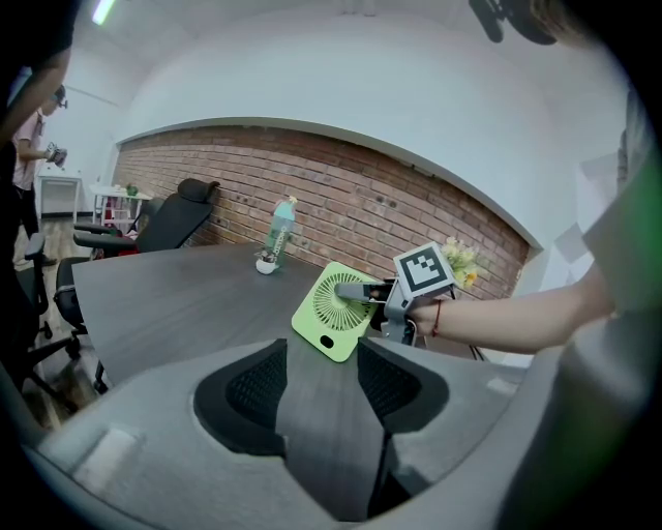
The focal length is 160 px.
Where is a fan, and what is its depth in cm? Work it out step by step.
Pixel: (334, 307)
Edges: (309, 290), (366, 327)
Size in pixels = sqrt((366 - 309)^2 + (327 - 290)^2) = 68 px
Actual size ≈ 13.6 cm
Distance = focal length * actual size / size in pixels = 160 * 13.6 / 68 = 32.0 cm
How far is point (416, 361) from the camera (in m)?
0.07
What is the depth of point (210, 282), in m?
0.33
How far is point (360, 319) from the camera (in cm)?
27.4
